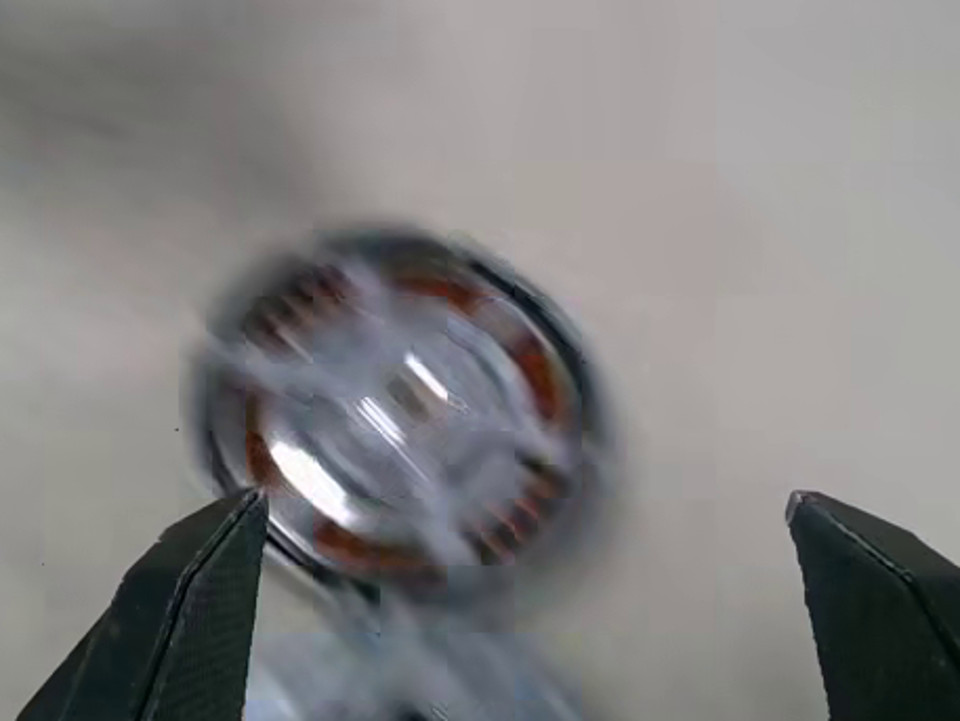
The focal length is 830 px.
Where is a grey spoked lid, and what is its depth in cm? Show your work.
Location: (398, 371)
Edge pixels: (271, 270), (528, 554)
Span in the image = √((528 - 271)² + (554 - 270)²) = 383 px
Physical span ≈ 7.3 cm
Depth = focal length × physical span / span in the image = 830 × 7.3 / 383 = 15.8 cm
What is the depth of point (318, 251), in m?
0.164
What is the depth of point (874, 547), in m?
0.087
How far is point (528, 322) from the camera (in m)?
0.159
